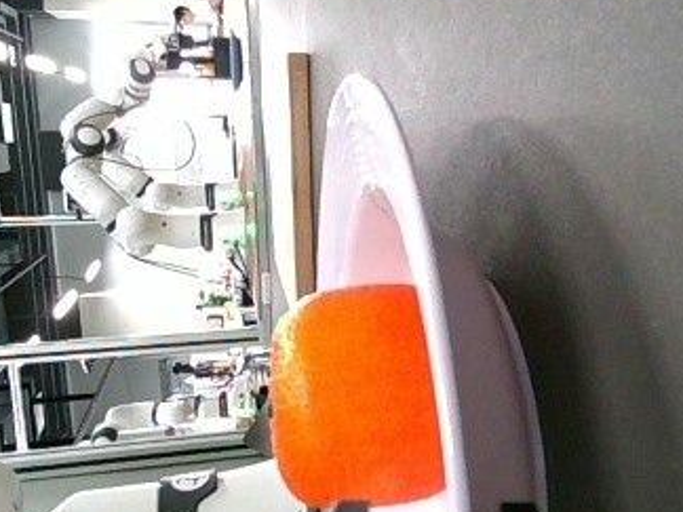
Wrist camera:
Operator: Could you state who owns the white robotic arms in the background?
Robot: The owner of the robotic arms cannot be determined from the photo.
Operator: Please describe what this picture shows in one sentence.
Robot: The picture, which appears turned on its side, shows a bright orange, rounded object in a pale bowl on a grey surface, with white robotic arms in the background.
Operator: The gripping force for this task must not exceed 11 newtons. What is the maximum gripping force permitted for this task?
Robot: The maximum permitted gripping force is 11 newtons.
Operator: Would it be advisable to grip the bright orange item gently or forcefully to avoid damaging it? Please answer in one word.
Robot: Gently
Operator: Between the point at <287, 506> and the point at <382, 439>, what's closest to the camera? Reply in plain English.
Robot: Weighing the point at <287, 506> against the point at <382, 439> for camera distance, the nearer is the point at <382, 439>.
Operator: What's the range from the camera to the orange at <353, 395>? Round it. Reply in plain English.
Robot: The range from the camera to the orange at <353, 395> is 22 centimeters.
Operator: I'd like to know how much farther the point at <473, 148> is than the point at <511, 123> from where the camera is. Round it. Reply in plain English.
Robot: Seen from the camera, the point at <473, 148> lies further off than the point at <511, 123> by about 3 centimeters.
Operator: closest to cam between the point at <338, 213> and the point at <416, 418>? Reply in plain English.
Robot: Of the two, the point at <338, 213> and the point at <416, 418>, the one nearest the camera is the point at <416, 418>.
